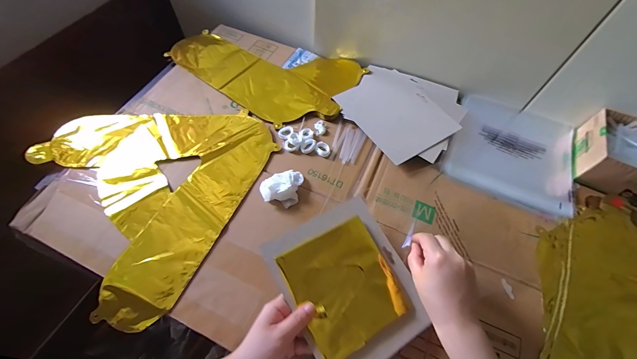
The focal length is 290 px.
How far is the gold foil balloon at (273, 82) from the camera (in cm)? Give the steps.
Endpoints: (168, 51), (352, 87)
True size ≈ 40.0 cm
Size in the image = √((352 − 168)² + (87 − 51)²) = 187 px
Distance from the camera = focal length × true size ÷ size in the image = 290 × 40.0 ÷ 187 = 62.0 cm
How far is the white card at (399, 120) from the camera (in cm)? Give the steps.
Endpoints: (368, 66), (444, 139)
True size ≈ 20.2 cm
Size in the image = √((444 − 368)² + (139 − 66)²) = 105 px
Distance from the camera = focal length × true size ÷ size in the image = 290 × 20.2 ÷ 105 = 55.8 cm
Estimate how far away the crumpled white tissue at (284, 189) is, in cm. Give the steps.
Endpoints: (260, 183), (302, 183)
True size ≈ 6.8 cm
Size in the image = 302 − 260 = 42 px
Distance from the camera = focal length × true size ÷ size in the image = 290 × 6.8 ÷ 42 = 47.0 cm
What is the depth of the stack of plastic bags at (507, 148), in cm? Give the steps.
Endpoints: (441, 165), (573, 209)
True size ≈ 26.2 cm
Size in the image = √((573 − 441)² + (209 − 165)²) = 139 px
Distance from the camera = focal length × true size ÷ size in the image = 290 × 26.2 ÷ 139 = 54.7 cm
